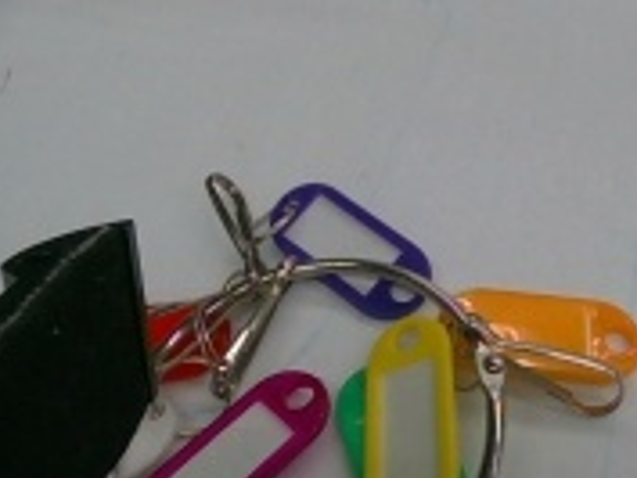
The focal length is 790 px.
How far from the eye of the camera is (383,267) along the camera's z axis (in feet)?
0.642

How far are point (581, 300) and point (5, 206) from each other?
16.3cm

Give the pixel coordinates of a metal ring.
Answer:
[307,443]

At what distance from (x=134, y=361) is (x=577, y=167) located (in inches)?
6.13

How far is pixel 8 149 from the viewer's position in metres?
0.251

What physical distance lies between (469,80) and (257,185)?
2.87 inches

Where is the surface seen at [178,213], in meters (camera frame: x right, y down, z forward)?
(-0.038, -0.007, 0.226)

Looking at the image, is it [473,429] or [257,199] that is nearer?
[473,429]

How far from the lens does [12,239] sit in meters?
0.230

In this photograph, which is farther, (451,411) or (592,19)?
(592,19)

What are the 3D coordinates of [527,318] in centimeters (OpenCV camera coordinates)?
(5.0, 1.9, 18.3)

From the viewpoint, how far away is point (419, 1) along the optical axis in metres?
0.264

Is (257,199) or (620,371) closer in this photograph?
(620,371)

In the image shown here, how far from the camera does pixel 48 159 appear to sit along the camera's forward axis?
0.246 m

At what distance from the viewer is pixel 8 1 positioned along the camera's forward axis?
0.297m

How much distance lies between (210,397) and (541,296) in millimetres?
83

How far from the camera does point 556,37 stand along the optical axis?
0.797 ft

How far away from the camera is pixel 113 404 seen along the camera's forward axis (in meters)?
0.087
